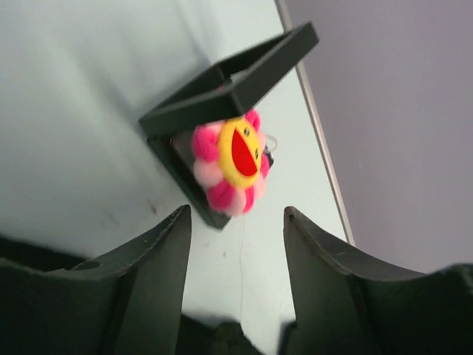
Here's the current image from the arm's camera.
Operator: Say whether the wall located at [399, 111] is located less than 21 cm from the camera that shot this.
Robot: nope
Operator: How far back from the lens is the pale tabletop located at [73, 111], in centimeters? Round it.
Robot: It's 12 cm away.
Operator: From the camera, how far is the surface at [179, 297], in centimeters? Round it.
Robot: The depth is 12 cm.
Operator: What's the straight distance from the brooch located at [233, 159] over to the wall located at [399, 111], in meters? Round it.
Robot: The distance is about 0.20 m.
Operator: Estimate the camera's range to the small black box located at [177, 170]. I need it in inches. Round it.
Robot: Roughly 6 in from the viewpoint.
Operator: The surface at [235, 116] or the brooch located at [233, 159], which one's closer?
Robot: The surface at [235, 116] sits closer.
